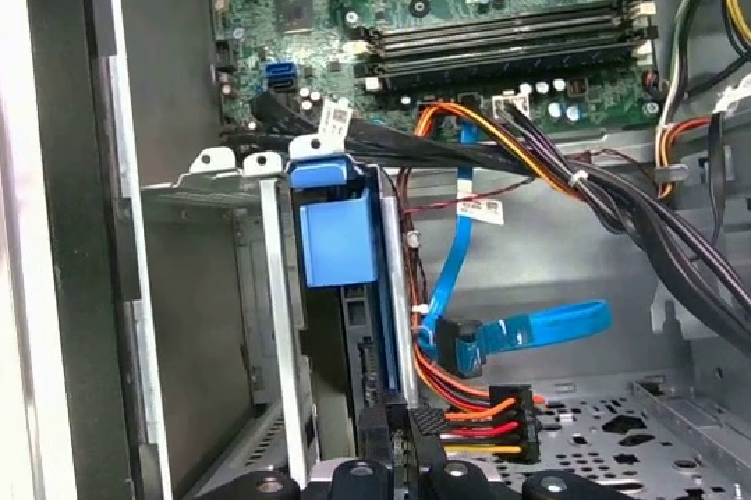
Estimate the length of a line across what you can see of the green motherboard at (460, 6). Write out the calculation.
Actual size ≈ 23.0 cm
Endpoints: (213, 6), (627, 6)
Size in pixels = 627 - 213 = 414 px
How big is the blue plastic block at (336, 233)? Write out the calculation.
Actual size ≈ 2.6 cm
Endpoints: (333, 202), (342, 285)
Size in pixels = sqrt((342 - 333)^2 + (285 - 202)^2) = 83 px
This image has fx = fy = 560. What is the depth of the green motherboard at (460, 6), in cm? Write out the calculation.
Depth = focal length * actual size / size in pixels = 560 * 23.0 / 414 = 31.1 cm
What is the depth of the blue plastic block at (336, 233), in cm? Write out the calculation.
Depth = focal length * actual size / size in pixels = 560 * 2.6 / 83 = 17.5 cm
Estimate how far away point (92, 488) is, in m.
0.165
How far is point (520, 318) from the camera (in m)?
0.209
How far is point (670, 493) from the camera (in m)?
0.202
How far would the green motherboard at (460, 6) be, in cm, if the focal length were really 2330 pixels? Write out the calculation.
Depth = focal length * actual size / size in pixels = 2330 * 23.0 / 414 = 129.4 cm
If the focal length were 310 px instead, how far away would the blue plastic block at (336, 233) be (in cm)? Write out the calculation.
Depth = focal length * actual size / size in pixels = 310 * 2.6 / 83 = 9.7 cm
